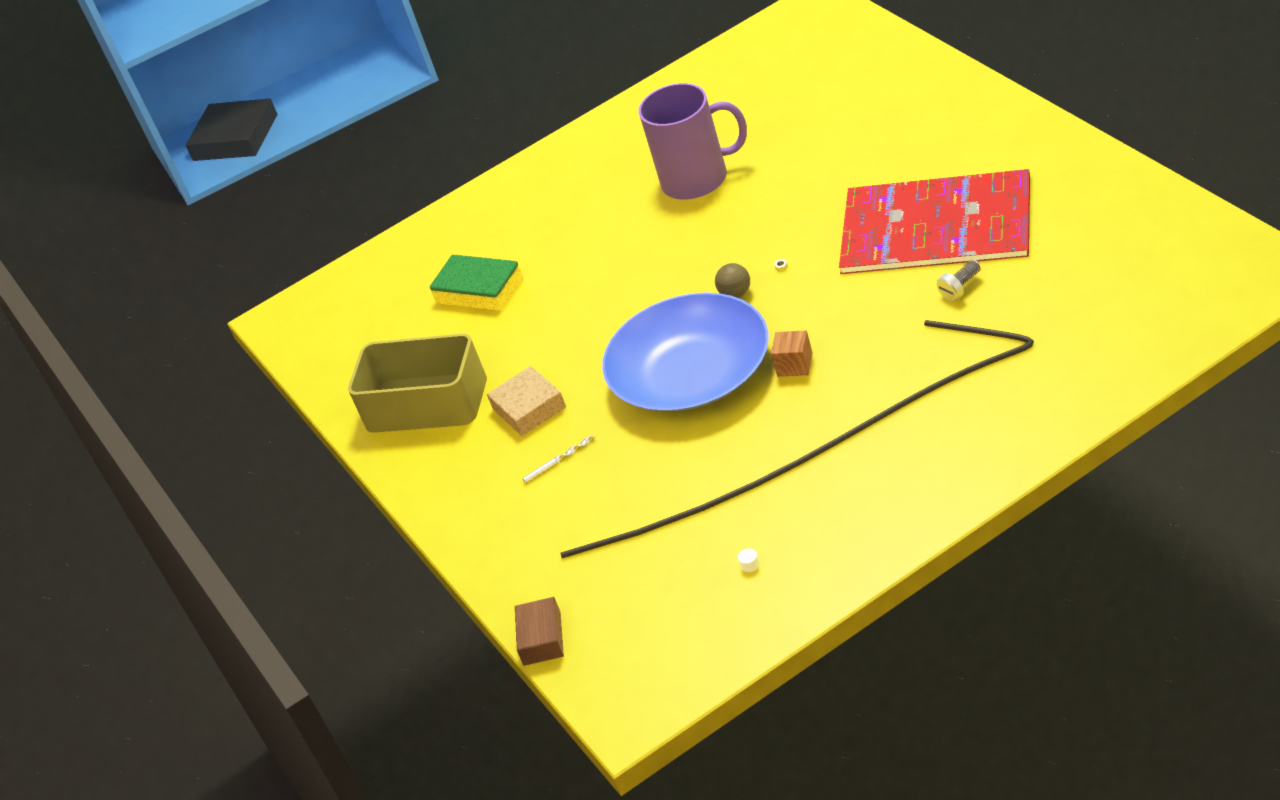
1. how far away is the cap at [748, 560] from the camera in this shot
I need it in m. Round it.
2.0 meters.
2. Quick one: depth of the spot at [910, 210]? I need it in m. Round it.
2.3 meters.
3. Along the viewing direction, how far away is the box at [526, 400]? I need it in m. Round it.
2.2 meters.
